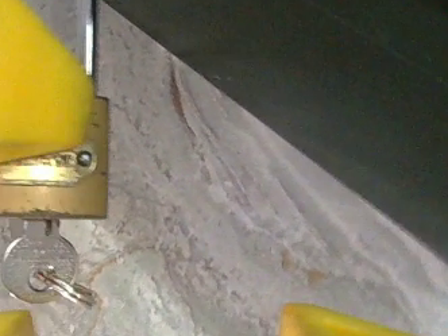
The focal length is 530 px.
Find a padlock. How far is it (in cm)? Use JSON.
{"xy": [53, 186], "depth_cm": 10.3}
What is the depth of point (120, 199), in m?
0.151
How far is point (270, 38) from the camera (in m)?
0.103
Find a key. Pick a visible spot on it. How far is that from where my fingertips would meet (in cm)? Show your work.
Where the fingertips would meet: pixel (158, 333), depth ≈ 9.3 cm
Key: pixel (41, 262), depth ≈ 10.6 cm
Forward = object depth - fingertip depth = 10.6 - 9.3 = 1.3 cm
Right of the fingertips ≈ -2.3 cm
Down from the fingertips ≈ -1.0 cm
Distance = sqrt(forward^2 + right^2 + down^2) = sqrt(1.3^2 + (-2.3)^2 + (-1.0)^2) = 2.8 cm
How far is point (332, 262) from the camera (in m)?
0.132
